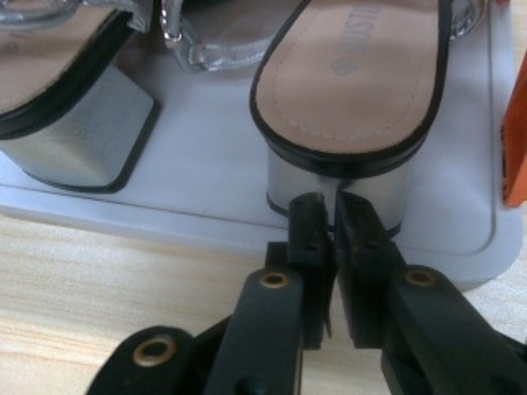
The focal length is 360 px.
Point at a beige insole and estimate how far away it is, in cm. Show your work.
Position in the image: (345, 88)
Edge pixels: (261, 76), (433, 76)
Size in pixels = 433 − 261 = 172 px
Real size ≈ 4.6 cm
Depth = focal length × real size / size in pixels = 360 × 4.6 / 172 = 9.6 cm
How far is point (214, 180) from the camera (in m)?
0.15
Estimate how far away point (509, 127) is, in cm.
13.4
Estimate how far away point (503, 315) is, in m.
0.13
